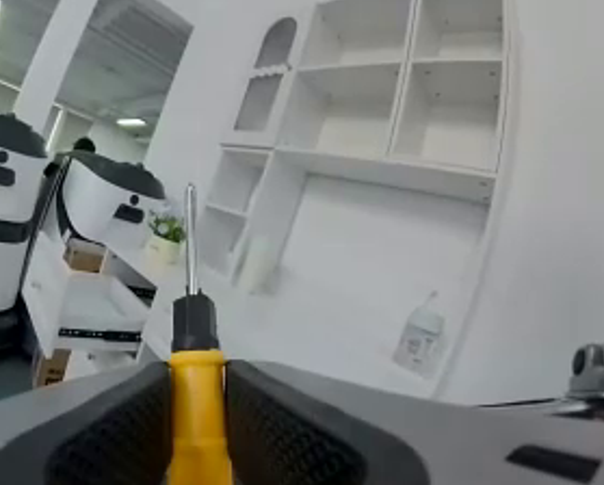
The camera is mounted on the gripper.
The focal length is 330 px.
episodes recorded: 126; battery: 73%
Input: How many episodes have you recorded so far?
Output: 126 episodes
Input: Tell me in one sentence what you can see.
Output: I see a yellow-handled screwdriver held upright between black gripper fingers, with a white desk and shelving unit, a small potted plant, a clear bottle and an open drawer beyond it.
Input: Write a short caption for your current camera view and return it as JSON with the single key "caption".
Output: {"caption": "A gripper holding a yellow and black screwdriver in front of a white desk with shelves"}
Input: Depth of the surface at (377, 148) minus depth of the surface at (414, 3)?
Output: 10.2 inches
Input: Camera distance of the handle near (200, 481)?
Output: 4.0 inches
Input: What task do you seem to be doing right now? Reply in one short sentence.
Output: I seem to be moving a screwdriver that I'm holding, perhaps to put it away.
